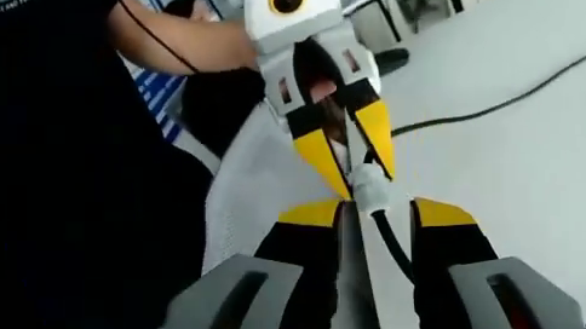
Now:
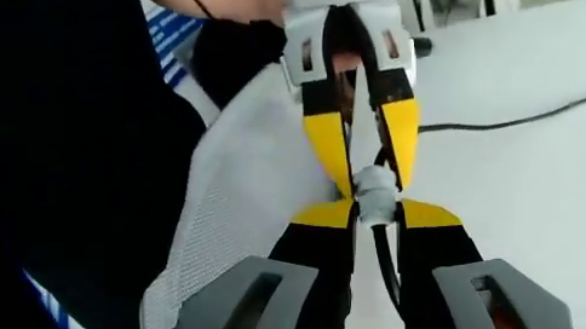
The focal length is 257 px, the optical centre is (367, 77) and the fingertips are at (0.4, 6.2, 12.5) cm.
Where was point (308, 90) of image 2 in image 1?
[292, 118]
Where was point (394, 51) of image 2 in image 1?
[355, 65]
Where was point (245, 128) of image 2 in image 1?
[248, 168]
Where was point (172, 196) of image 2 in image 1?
[191, 243]
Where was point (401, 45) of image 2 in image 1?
[360, 59]
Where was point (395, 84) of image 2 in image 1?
[362, 92]
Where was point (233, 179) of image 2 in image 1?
[247, 215]
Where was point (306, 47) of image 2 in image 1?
[283, 83]
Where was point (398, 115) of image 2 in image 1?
[370, 117]
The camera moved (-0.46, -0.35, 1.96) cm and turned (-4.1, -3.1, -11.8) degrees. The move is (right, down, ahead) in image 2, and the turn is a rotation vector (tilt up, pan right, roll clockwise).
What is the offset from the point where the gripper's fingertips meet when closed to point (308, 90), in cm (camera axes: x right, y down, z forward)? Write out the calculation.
Same point in image 1: (292, 118)
Lens distortion: small
With the camera's turn undone = (292, 118) rotated by (4.1, 3.1, 11.8) degrees = (302, 85)
Shift in x = 302 - 308 = -6 px, too small to triangulate
Estimated depth ~ 13.9 cm
Right of the camera = (x - centre x) * depth / focal length = (308 - 367) * 13.9 / 257 = -3.2 cm
Down from the camera = (y - centre y) * depth / focal length = (90 - 77) * 13.9 / 257 = 0.7 cm
From the fingertips = (right, down, depth) - fingertips = (-3.2, 0.7, 13.9) - (0.4, 6.2, 12.5) = (-3.6, -5.5, 1.4) cm
Between the fingers? no
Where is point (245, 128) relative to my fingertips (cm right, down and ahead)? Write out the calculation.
Same point in image 1: (248, 168)
Lens distortion: too large to triangulate
Estimated depth ~ 29.2 cm
Right of the camera ~ -15.4 cm
Down from the camera ~ 6.4 cm
From the fingertips = (right, down, depth) - fingertips = (-15.4, 6.4, 29.2) - (0.4, 6.2, 12.5) = (-15.8, 0.2, 16.7) cm
Between the fingers? no
